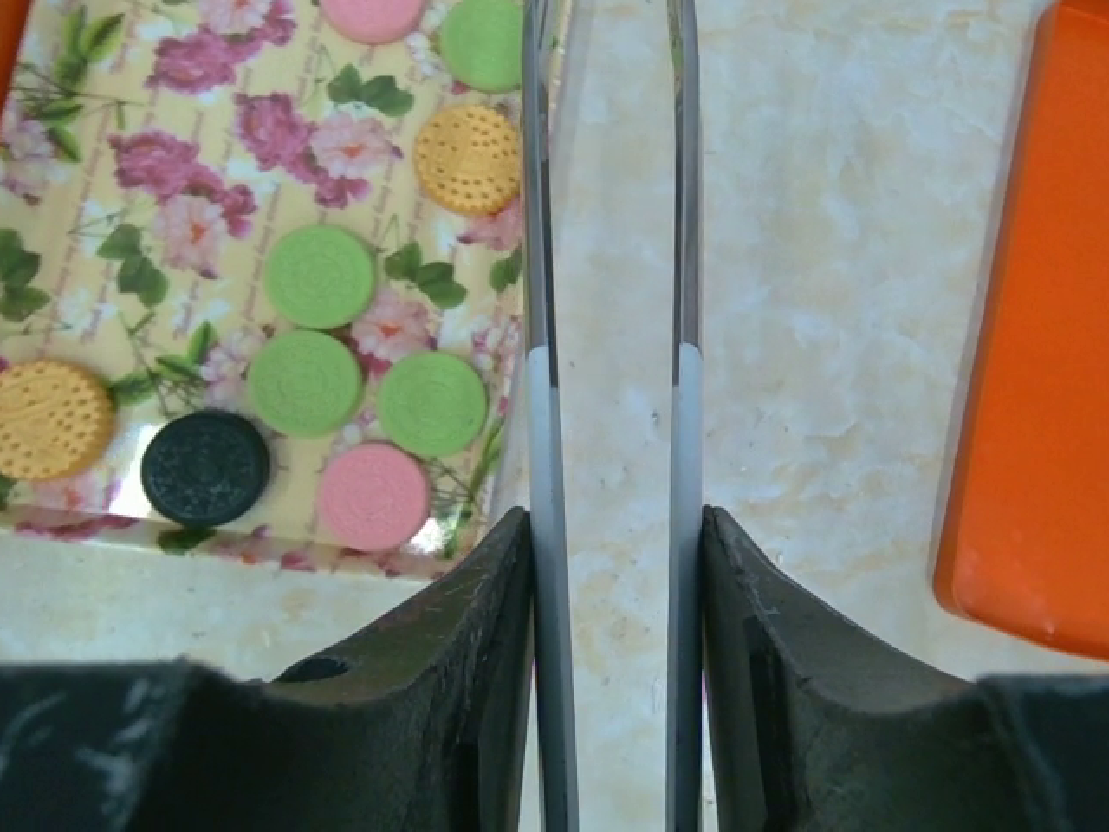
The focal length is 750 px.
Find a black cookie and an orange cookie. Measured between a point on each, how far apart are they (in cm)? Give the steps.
Black cookie: pixel (207, 458), depth: about 29.3 cm
Orange cookie: pixel (44, 406), depth: about 28.9 cm
Gap across the image: about 6.5 cm
Depth gap = 29.3 - 28.9 = 0.4 cm
Distance = sqrt(gap across the image^2 + depth gap^2) = sqrt(6.5^2 + 0.4^2) = 6.5 cm
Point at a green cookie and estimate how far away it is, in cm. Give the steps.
Location: (487, 56)
Edges: (439, 46), (520, 46)
Span in pixels = 520 - 439 = 81 px
True span: about 3.6 cm
Distance = focal length * true span / span in pixels = 750 * 3.6 / 81 = 33.3 cm
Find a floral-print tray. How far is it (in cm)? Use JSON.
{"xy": [212, 125], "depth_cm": 31.8}
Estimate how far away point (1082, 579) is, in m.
0.355
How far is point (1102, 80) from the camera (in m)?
0.380
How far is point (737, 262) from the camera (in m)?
0.350
